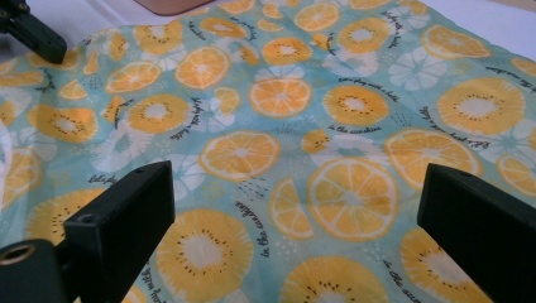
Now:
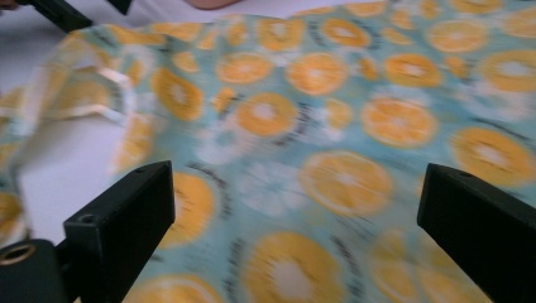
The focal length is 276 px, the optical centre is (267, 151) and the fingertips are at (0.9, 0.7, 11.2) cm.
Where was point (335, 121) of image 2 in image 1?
[226, 107]
